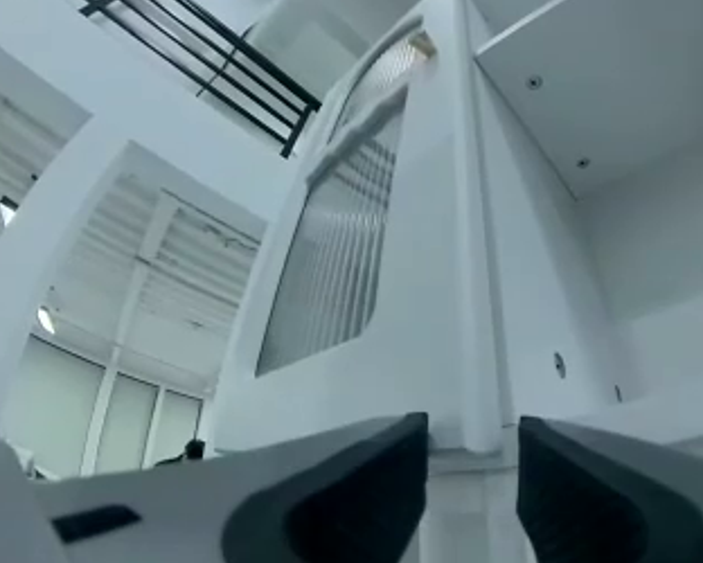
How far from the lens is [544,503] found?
0.257 ft

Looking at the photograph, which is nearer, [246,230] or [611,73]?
[611,73]

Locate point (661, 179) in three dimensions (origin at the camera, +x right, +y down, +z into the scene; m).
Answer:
(0.363, -0.122, 0.281)

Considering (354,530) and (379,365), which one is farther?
(379,365)

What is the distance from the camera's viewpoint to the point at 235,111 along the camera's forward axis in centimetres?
226.9

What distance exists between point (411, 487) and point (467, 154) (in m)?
0.161

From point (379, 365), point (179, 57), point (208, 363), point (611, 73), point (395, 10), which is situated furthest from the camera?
point (208, 363)

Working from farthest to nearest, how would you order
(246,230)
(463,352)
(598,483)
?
1. (246,230)
2. (463,352)
3. (598,483)

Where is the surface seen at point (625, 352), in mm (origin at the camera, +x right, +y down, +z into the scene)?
(266, 80, 265)

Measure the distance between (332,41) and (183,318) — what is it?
343.6 cm

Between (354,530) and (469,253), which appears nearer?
(354,530)

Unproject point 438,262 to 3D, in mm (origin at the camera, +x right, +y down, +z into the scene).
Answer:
(38, -8, 149)

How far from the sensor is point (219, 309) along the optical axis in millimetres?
3472

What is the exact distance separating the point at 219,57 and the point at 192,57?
209 millimetres

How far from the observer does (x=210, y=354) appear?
4.582 m

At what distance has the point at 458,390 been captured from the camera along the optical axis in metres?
0.123

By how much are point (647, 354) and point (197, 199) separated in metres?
1.971

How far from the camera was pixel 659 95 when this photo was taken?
8.84 inches

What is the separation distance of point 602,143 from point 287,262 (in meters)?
0.381

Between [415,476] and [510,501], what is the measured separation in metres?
0.039

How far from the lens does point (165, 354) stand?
4.788 m

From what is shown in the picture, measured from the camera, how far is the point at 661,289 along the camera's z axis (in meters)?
0.253

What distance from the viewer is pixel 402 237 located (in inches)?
7.02
